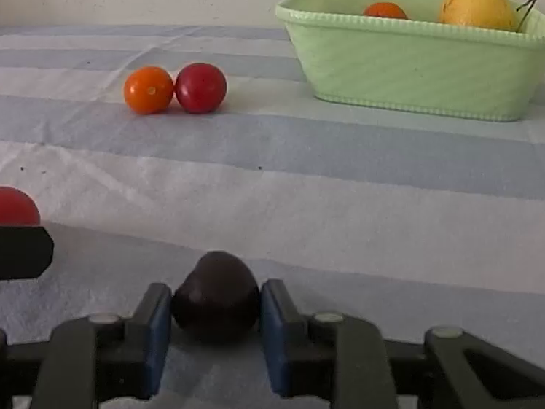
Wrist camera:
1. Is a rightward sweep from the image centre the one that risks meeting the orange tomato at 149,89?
no
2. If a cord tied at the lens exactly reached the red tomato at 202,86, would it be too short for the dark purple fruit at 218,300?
no
